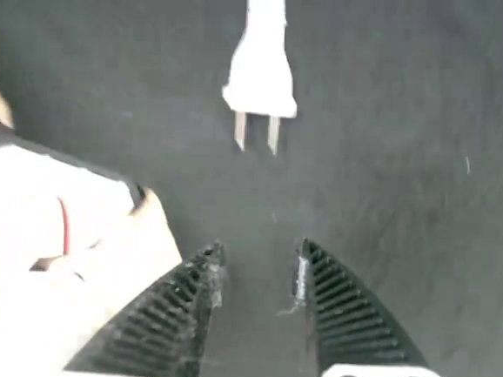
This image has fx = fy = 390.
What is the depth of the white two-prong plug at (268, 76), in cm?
14.2
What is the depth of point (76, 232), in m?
0.17
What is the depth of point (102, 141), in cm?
15.7
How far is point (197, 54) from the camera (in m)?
0.14
